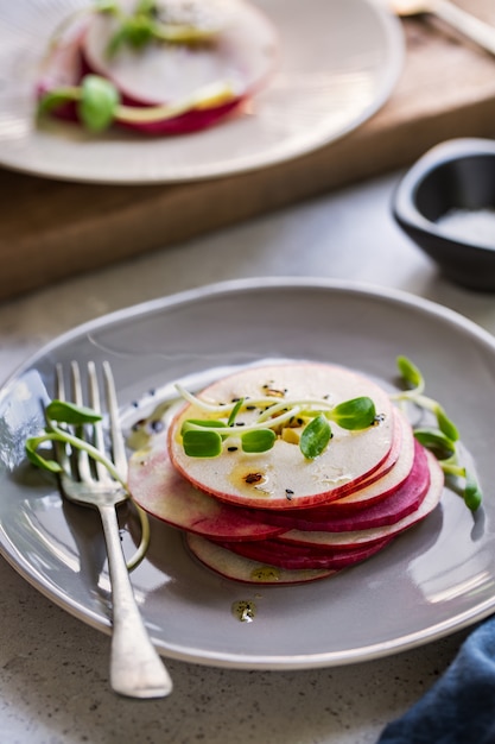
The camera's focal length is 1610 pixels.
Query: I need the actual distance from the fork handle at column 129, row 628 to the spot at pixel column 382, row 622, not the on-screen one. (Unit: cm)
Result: About 10 cm.
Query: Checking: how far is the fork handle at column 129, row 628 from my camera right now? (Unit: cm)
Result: Close to 64 cm.
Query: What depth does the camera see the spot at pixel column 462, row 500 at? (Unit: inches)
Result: 28 in or so.
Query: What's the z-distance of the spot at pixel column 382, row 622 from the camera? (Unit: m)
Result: Its depth is about 0.66 m.
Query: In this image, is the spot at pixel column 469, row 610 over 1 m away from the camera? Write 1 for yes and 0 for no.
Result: 0
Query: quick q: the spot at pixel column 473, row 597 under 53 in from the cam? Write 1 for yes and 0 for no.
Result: 1
